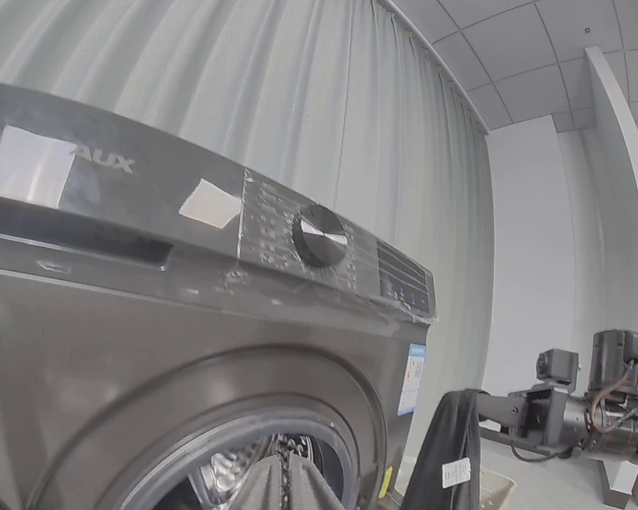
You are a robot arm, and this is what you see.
Estimate the distance between the camera and pixel [484, 311]. Report lengths in feet.
Answer:
6.9
Give the depth of pixel [423, 225] relative to the camera. Report lengths in feet.
Answer:
4.8
What's the z-distance of pixel [361, 120] from the camera, in feet?
Answer:
4.0
